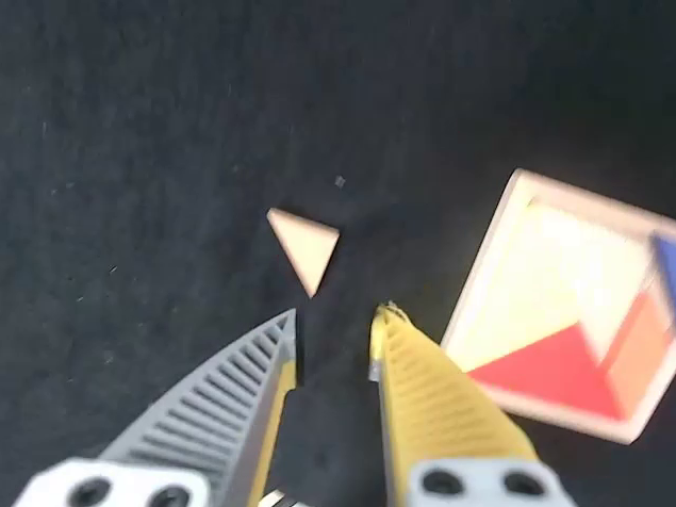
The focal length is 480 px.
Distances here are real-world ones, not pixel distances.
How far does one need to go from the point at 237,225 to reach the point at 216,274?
0.027 m

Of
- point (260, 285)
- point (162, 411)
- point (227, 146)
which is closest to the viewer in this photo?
point (162, 411)

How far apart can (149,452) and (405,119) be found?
0.175 metres

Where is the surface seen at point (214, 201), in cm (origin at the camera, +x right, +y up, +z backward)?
(-5.8, 2.4, -22.6)

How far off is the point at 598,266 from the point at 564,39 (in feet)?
0.347

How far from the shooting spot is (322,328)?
247 mm

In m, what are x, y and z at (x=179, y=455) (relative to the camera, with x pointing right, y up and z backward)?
(-0.027, -0.034, -0.082)

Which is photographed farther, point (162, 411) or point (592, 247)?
point (592, 247)

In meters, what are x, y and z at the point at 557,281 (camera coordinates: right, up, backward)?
(0.106, -0.014, -0.239)

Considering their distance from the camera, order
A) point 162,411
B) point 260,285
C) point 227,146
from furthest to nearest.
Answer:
point 260,285
point 227,146
point 162,411

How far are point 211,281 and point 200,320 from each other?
2.2cm

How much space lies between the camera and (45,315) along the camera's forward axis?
0.794 feet

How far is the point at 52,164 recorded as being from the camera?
0.219 meters

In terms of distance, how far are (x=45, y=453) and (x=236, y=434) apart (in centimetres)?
24.6

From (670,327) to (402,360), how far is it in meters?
0.199

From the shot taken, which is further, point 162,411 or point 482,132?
point 482,132

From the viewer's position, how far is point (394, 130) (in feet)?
0.716

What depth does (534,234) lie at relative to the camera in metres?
0.231

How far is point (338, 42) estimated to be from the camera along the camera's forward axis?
0.679ft

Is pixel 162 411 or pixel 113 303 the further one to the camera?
pixel 113 303

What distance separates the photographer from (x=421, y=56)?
0.688 ft

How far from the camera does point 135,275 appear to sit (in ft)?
0.774

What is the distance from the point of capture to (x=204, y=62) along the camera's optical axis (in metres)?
0.208
